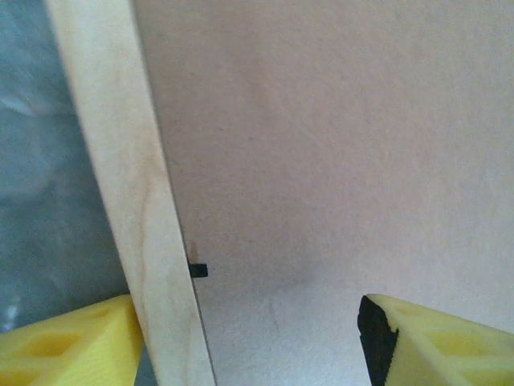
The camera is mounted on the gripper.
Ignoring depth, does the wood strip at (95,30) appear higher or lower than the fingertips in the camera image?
higher

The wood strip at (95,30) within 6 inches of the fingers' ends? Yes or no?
yes

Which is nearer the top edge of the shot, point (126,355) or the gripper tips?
the gripper tips

